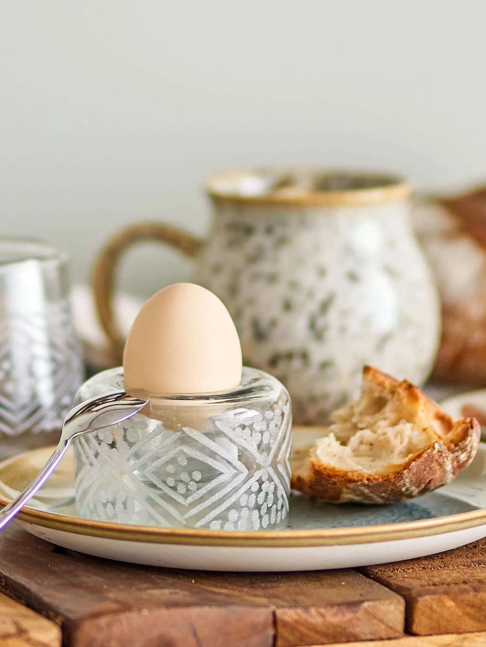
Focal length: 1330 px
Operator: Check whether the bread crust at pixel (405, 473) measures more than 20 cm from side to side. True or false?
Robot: False
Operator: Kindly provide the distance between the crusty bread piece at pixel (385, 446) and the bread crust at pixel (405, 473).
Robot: The distance from the crusty bread piece at pixel (385, 446) to the bread crust at pixel (405, 473) is 3.1 cm.
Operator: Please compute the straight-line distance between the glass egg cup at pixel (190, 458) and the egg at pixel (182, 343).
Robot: The vector from the glass egg cup at pixel (190, 458) to the egg at pixel (182, 343) has a length of 4.2 cm.
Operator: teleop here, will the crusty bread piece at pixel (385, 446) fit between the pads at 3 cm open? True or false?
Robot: False
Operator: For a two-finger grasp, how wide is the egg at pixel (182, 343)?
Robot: A gripper closing on the egg at pixel (182, 343) needs an opening of about 4.1 cm.
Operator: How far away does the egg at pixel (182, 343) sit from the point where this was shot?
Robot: The depth of the egg at pixel (182, 343) is 47.1 cm.
